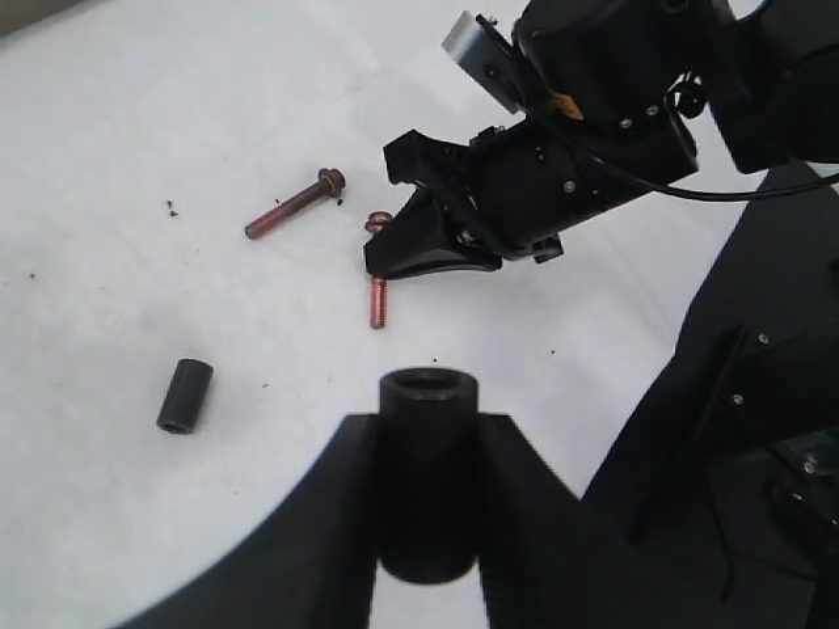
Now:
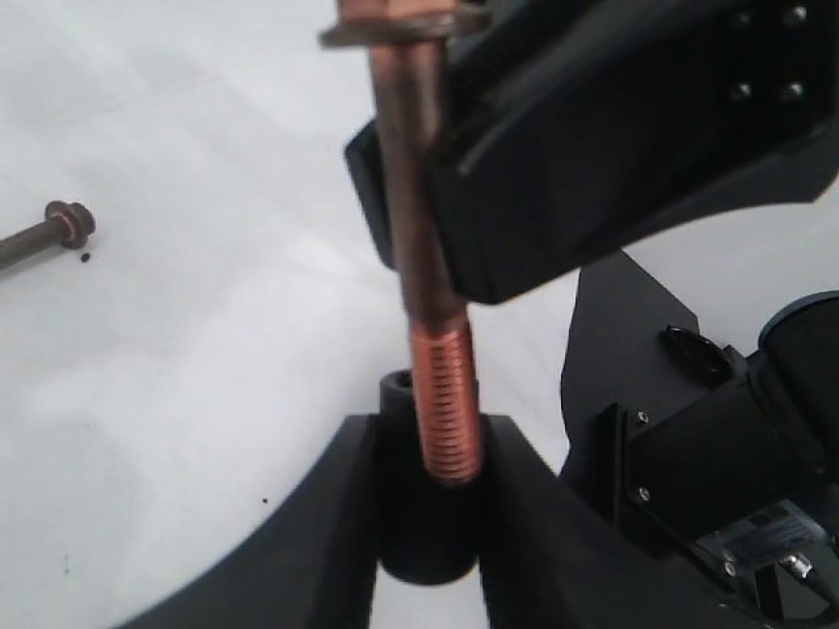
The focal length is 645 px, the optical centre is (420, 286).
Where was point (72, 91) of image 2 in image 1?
[333, 77]
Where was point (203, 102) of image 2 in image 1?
[419, 70]
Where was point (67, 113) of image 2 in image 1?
[330, 96]
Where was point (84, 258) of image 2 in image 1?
[339, 203]
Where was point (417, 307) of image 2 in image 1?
moved
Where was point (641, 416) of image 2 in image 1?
[761, 338]
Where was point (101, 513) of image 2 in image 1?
[347, 355]
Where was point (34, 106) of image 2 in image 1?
[311, 94]
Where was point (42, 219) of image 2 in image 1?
[317, 180]
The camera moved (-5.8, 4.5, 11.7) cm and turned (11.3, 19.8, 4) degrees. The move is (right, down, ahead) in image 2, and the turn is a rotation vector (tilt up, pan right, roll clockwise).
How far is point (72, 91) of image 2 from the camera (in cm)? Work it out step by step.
In image 1: (333, 77)
Lens distortion: small
Without the rotation = (333, 77) rotated by (-11.3, -19.8, -4) degrees = (82, 211)
Parallax in y = 211 - 91 = 120 px
Pixels from centre = 211 - 286 = -75 px
Depth = (focal length × move down - pixels from centre × move ahead) / parallax = (645 × 4.5 - (-75) × 11.7) / 120 = (2902.5 - (-877.5)) / 120 = 3780 / 120 = 31.5 cm
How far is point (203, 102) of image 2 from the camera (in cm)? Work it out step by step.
In image 1: (419, 70)
Lens distortion: small
Without the rotation = (419, 70) rotated by (-11.3, -19.8, -4) degrees = (180, 205)
Parallax in y = 205 - 102 = 103 px
Pixels from centre = 205 - 286 = -81 px
Depth = (focal length × move down - pixels from centre × move ahead) / parallax = (645 × 4.5 - (-81) × 11.7) / 103 = (2902.5 - (-947.7)) / 103 = 3850.2 / 103 = 37.4 cm
